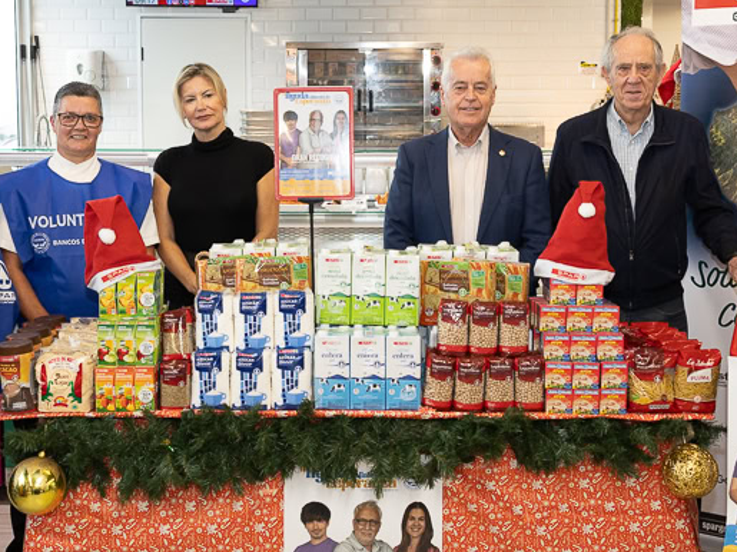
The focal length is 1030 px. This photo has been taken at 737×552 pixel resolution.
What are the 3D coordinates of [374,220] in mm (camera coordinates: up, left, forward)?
(273, -28, 5064)

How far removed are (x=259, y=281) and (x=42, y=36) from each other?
23.0ft

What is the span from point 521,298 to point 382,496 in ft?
2.25

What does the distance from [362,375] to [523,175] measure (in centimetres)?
113

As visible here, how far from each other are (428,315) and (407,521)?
59cm

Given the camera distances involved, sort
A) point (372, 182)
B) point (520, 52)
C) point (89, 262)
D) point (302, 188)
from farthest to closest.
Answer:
point (520, 52), point (372, 182), point (302, 188), point (89, 262)

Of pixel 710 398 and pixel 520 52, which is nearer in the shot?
pixel 710 398

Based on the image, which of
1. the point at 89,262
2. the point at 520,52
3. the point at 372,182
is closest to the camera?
the point at 89,262

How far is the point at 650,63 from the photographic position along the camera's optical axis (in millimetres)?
3519

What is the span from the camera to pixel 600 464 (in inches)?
116

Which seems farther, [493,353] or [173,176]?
[173,176]

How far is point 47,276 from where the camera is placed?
3494 millimetres

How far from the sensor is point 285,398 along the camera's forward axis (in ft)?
9.41

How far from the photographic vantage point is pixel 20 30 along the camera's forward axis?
8.96 metres

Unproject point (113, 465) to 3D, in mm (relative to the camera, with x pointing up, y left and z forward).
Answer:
(-523, 706, 2885)

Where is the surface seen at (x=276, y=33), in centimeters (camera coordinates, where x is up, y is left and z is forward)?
(214, 81, 900)

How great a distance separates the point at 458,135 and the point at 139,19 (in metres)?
6.09

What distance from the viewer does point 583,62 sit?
891 centimetres

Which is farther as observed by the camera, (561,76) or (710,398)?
(561,76)

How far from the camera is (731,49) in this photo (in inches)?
155

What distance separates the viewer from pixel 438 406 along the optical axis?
9.41 ft

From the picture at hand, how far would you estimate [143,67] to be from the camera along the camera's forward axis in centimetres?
905

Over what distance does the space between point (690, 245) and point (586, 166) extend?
2.43 feet
